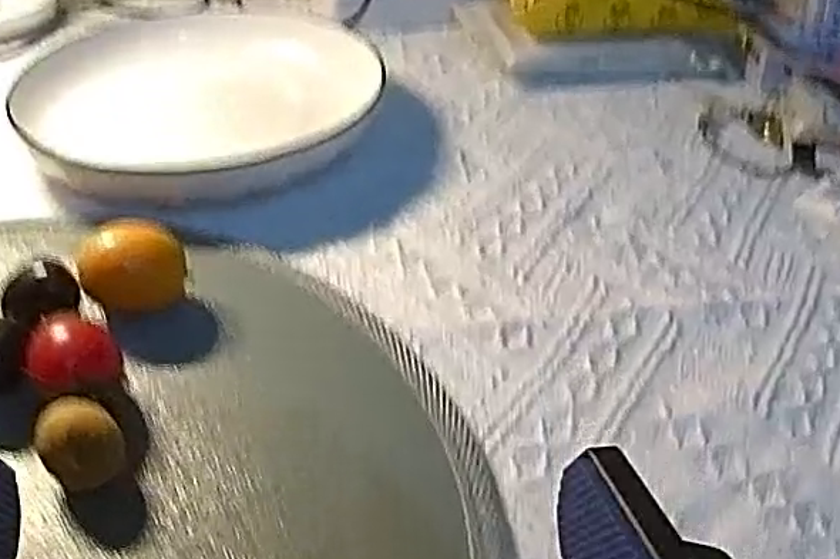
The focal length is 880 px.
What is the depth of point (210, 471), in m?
0.243
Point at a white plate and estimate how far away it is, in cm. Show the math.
Position in the image: (217, 105)
Edges: (14, 127), (383, 88)
Size in the image = √((383 − 14)² + (127 − 88)²) = 371 px
Actual size ≈ 17.4 cm
Depth = focal length × actual size / size in the image = 880 × 17.4 / 371 = 41.3 cm
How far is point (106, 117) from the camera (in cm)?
42.4
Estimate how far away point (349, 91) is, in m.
0.419
